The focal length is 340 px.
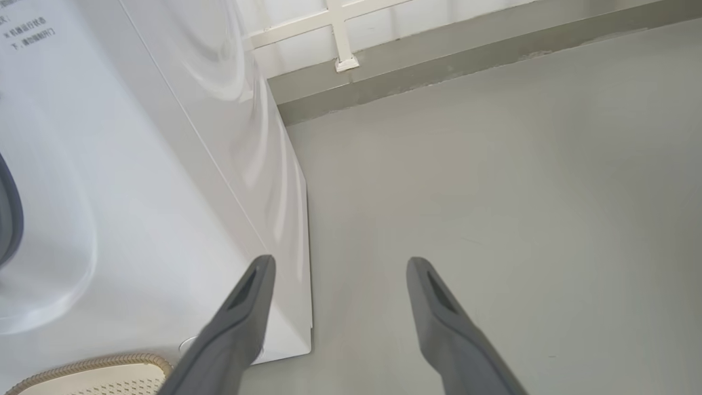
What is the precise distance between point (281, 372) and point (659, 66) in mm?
1032

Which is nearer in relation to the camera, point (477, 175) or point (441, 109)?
point (477, 175)

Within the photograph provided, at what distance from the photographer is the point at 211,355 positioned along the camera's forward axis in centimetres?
6.9

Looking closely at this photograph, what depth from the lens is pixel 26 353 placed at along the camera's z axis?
373 millimetres

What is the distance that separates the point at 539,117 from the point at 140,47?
78.0 cm

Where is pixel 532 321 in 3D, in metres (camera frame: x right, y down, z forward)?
(0.235, 0.160, 0.440)

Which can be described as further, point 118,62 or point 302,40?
point 302,40

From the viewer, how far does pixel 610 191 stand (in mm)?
567

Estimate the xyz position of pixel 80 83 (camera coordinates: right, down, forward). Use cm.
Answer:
(-16.5, -7.0, 19.5)

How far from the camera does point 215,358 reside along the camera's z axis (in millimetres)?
68

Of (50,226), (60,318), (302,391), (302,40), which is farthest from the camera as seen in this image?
(302,40)

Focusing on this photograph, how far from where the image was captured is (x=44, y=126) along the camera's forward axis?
21.6 centimetres

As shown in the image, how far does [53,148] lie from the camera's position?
0.748 feet

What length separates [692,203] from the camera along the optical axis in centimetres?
51.1

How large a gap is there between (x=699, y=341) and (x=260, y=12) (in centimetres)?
110.3

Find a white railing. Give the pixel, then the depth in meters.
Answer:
(338, 43), 0.992 meters

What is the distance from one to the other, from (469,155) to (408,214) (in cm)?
20.5

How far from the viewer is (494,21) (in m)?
1.059
